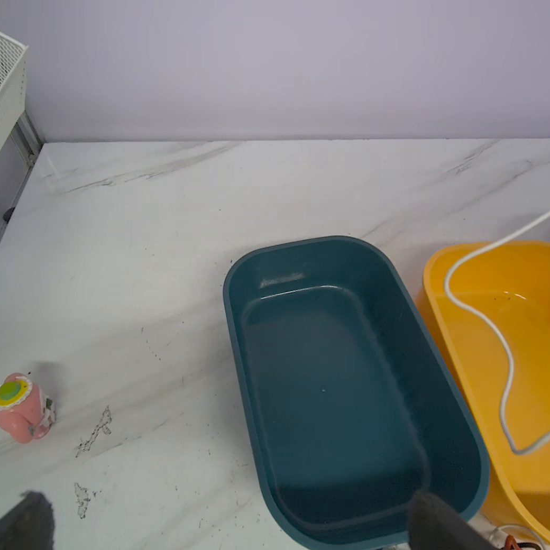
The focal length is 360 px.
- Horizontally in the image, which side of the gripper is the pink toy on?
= left
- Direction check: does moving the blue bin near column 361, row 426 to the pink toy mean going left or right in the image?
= left
